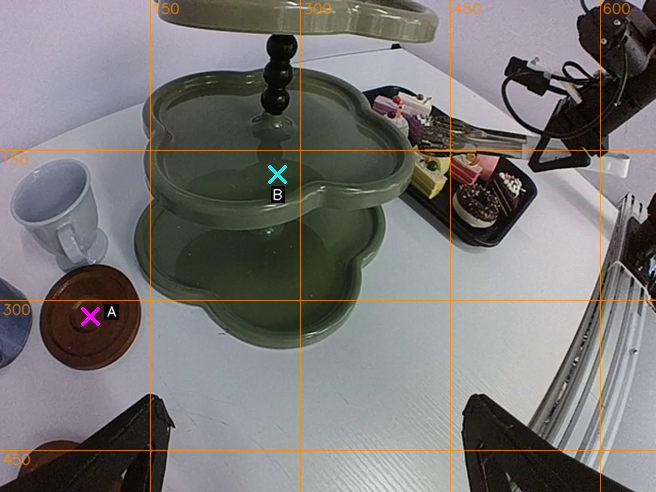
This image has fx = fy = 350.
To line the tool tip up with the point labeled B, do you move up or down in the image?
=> up
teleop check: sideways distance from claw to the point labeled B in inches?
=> 1 inch to the left
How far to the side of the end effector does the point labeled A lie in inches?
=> 9 inches to the left
